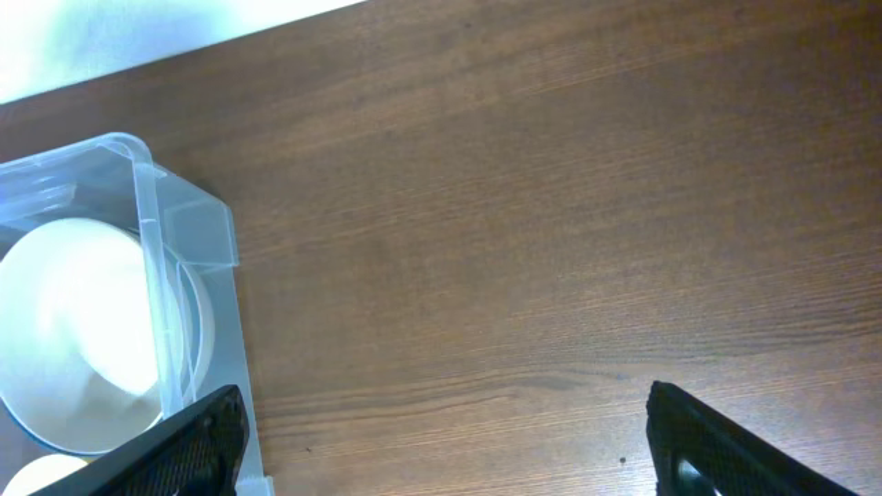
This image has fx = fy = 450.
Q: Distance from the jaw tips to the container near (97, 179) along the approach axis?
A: roughly 11.4 in
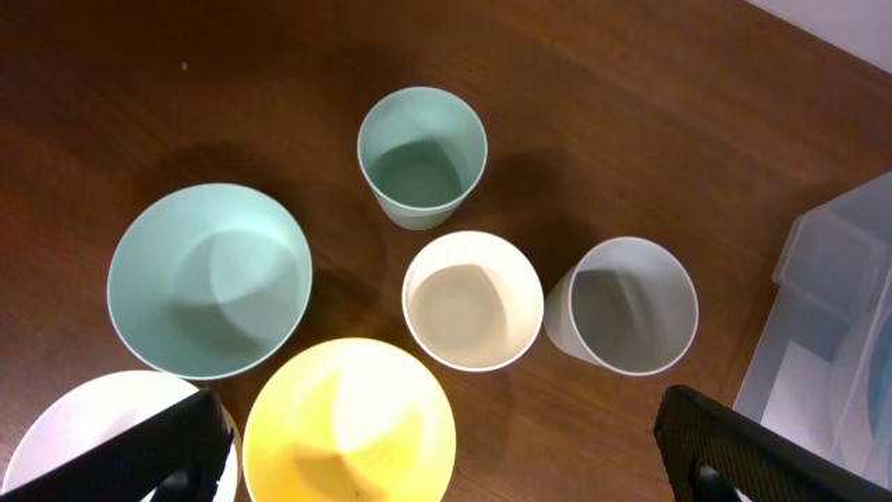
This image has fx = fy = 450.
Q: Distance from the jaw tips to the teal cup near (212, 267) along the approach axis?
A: roughly 8.2 in
